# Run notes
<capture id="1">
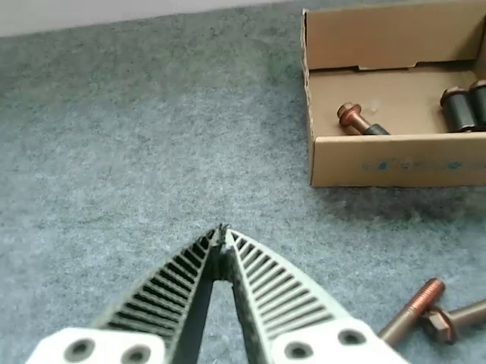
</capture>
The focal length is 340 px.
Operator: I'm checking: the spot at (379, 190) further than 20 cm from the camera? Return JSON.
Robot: {"value": true}
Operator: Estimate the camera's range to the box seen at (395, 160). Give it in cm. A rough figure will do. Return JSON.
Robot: {"value_cm": 22}
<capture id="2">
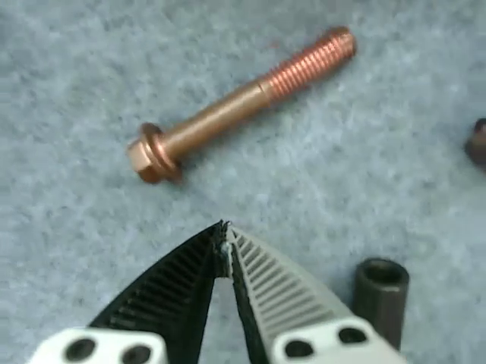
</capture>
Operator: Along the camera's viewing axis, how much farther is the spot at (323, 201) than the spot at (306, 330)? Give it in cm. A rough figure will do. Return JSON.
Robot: {"value_cm": 5}
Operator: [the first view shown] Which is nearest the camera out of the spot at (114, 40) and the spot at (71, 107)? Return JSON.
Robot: {"value": "spot at (71, 107)"}
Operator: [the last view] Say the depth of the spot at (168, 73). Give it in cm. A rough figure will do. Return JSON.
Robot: {"value_cm": 11}
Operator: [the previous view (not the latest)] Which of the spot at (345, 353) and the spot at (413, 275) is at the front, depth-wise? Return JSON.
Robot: {"value": "spot at (345, 353)"}
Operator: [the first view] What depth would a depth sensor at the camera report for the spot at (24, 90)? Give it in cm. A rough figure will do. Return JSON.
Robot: {"value_cm": 38}
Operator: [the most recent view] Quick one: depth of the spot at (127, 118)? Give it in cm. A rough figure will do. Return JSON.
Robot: {"value_cm": 12}
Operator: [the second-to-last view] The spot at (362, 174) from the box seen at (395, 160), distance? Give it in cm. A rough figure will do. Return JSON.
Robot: {"value_cm": 2}
